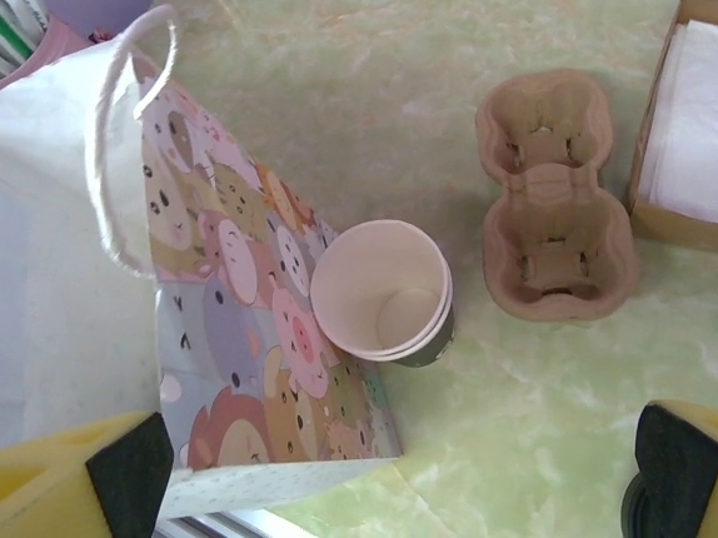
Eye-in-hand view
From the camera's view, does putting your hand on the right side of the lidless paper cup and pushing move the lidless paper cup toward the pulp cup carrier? no
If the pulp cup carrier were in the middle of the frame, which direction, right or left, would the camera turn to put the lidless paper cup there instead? left
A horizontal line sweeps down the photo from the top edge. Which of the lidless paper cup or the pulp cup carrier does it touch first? the pulp cup carrier
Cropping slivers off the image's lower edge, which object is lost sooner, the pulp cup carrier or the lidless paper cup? the lidless paper cup
